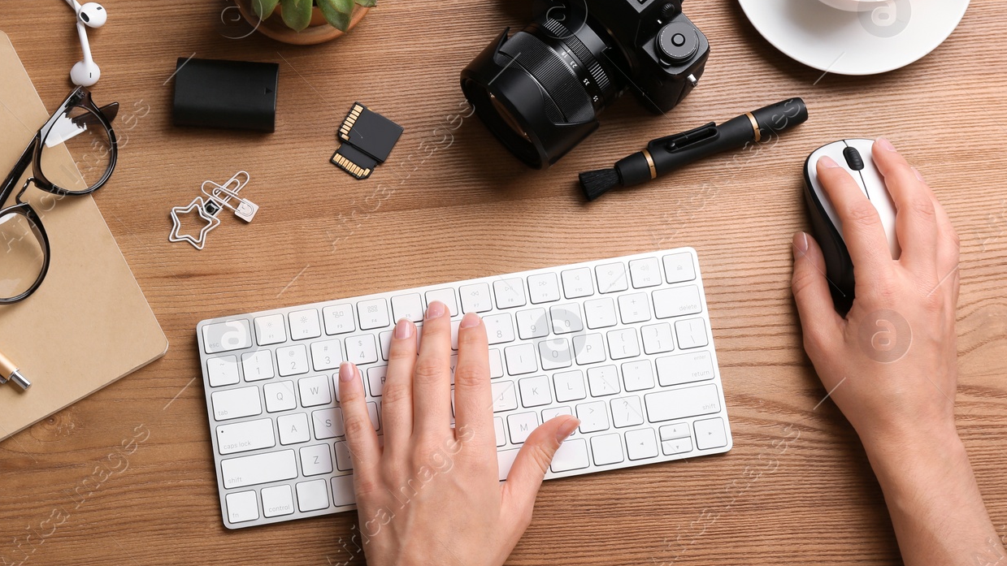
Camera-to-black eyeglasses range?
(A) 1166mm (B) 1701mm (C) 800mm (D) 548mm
D
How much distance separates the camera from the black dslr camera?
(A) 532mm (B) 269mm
A
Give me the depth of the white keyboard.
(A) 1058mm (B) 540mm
B
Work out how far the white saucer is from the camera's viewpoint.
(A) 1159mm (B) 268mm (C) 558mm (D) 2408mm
C
